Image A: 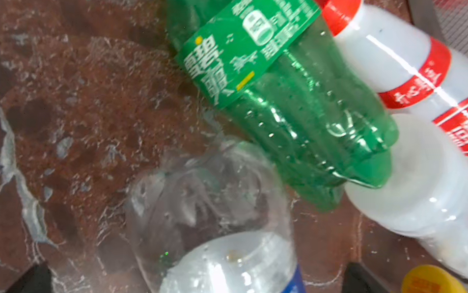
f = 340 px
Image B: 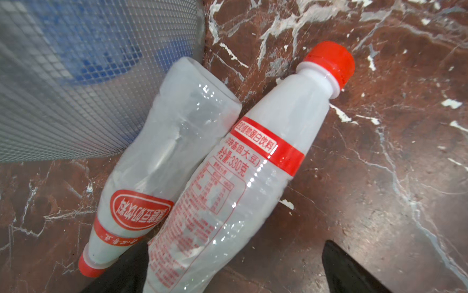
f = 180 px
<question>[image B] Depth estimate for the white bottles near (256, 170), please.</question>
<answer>about 9.7 cm</answer>
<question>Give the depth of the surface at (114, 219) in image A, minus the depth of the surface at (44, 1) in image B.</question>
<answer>8.9 cm</answer>
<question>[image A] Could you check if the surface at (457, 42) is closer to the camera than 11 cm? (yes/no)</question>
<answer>no</answer>
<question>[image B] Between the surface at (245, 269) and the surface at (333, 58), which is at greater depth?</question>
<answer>the surface at (245, 269)</answer>
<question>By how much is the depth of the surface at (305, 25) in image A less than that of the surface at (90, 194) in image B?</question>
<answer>5.0 cm</answer>
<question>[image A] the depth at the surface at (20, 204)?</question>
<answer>about 13.6 cm</answer>
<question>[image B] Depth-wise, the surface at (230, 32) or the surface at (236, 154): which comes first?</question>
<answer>the surface at (236, 154)</answer>
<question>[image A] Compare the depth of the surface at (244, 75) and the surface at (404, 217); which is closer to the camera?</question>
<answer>the surface at (244, 75)</answer>
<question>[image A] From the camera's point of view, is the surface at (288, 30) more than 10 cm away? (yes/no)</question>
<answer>yes</answer>
